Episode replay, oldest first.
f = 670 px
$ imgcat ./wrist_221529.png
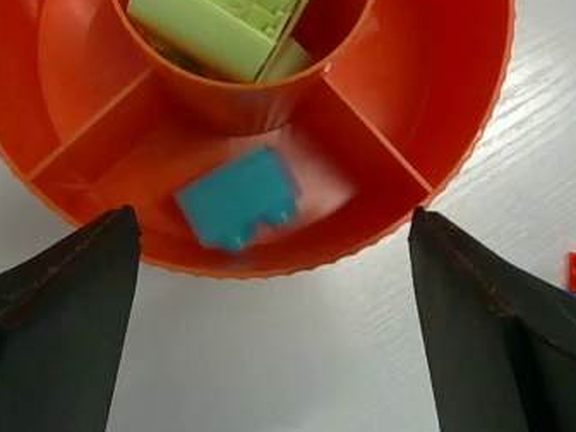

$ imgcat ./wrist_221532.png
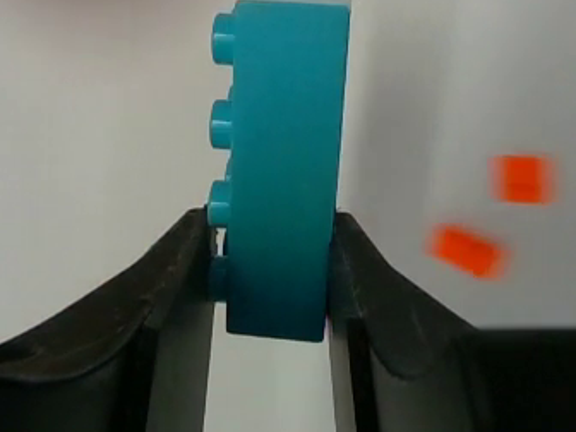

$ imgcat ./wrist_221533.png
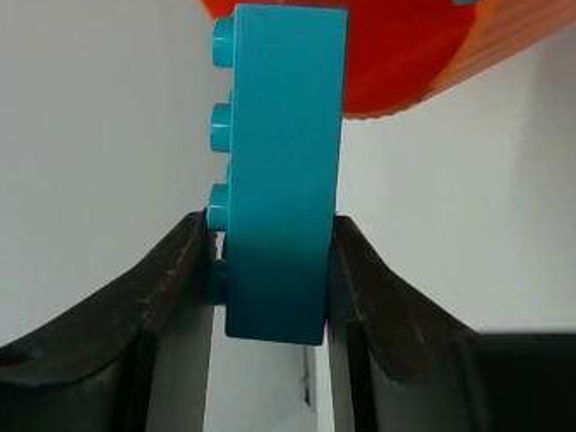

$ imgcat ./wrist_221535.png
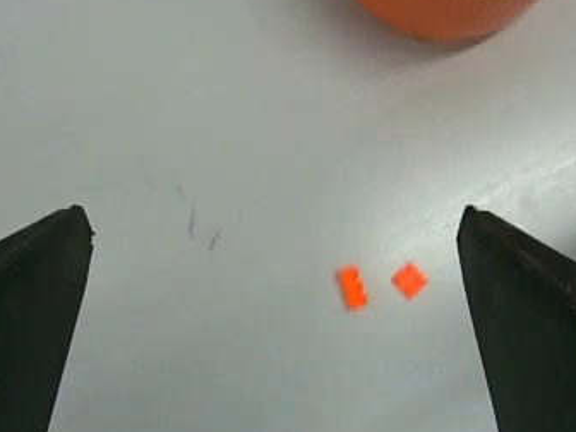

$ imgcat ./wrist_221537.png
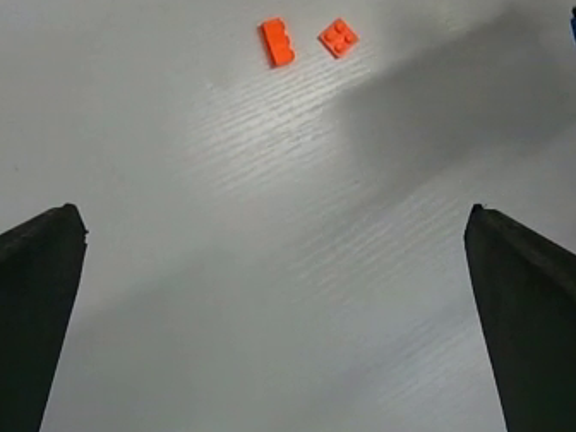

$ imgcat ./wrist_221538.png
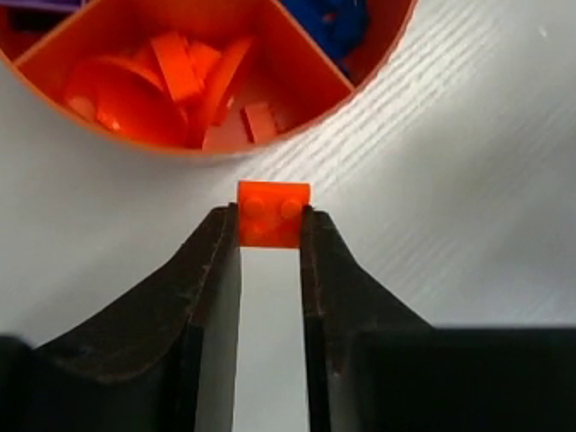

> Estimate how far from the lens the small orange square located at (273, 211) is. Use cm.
14.4 centimetres
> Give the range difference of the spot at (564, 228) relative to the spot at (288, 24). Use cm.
11.2 centimetres
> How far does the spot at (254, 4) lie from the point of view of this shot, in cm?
20.7 centimetres
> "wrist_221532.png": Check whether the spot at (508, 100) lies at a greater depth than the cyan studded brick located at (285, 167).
yes
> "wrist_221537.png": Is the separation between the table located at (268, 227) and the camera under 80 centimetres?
yes
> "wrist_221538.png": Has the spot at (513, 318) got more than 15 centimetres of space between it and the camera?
yes
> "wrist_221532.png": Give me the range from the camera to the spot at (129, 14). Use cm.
28.6 centimetres
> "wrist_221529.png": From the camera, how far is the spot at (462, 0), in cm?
20.5 centimetres
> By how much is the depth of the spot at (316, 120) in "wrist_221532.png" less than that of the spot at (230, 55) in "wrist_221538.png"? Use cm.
10.7 centimetres
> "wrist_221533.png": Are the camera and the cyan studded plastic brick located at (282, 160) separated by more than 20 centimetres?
no
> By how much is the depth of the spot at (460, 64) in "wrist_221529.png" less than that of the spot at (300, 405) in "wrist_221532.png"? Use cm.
12.5 centimetres
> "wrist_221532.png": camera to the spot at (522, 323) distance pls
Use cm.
25.8 centimetres
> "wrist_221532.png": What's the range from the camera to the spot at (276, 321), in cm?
13.4 centimetres
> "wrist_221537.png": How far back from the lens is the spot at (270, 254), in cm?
35.0 centimetres
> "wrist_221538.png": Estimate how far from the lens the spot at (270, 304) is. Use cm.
30.1 centimetres
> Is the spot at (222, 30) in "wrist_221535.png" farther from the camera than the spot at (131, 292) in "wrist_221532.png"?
yes
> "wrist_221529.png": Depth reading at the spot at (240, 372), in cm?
26.6 centimetres
